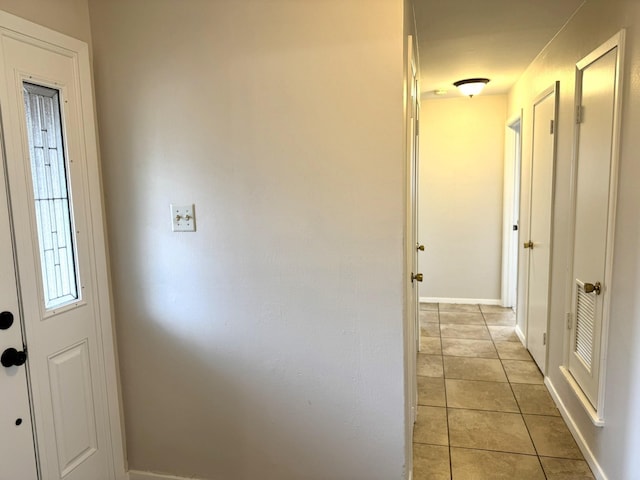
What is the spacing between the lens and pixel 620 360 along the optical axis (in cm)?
184

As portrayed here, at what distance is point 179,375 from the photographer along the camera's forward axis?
201cm

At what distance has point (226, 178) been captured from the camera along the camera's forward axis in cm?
182

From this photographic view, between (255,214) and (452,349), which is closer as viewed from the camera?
(255,214)

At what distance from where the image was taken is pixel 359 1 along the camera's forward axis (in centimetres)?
160

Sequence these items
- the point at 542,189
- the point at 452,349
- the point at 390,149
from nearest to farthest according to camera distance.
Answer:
1. the point at 390,149
2. the point at 542,189
3. the point at 452,349

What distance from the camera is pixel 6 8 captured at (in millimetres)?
1503

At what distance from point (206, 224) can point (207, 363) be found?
0.63m

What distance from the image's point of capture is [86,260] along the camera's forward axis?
1852 mm

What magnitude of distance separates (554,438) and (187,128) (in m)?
2.54

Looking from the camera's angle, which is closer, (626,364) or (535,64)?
(626,364)

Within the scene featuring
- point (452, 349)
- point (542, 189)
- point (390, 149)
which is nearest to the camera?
point (390, 149)

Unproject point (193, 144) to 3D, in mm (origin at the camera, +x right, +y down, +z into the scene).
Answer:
(-536, -404, 1843)

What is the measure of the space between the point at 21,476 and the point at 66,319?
22.5 inches

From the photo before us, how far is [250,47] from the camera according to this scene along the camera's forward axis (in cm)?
174

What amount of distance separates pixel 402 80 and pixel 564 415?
2254 mm

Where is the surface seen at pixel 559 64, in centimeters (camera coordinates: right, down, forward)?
(153, -112, 278)

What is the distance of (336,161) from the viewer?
1698 millimetres

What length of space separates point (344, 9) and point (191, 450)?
202 cm

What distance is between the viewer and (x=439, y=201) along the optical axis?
16.6 feet

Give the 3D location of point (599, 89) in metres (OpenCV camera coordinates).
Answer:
(1.34, -0.72, 2.09)

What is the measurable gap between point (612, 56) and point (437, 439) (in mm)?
2127
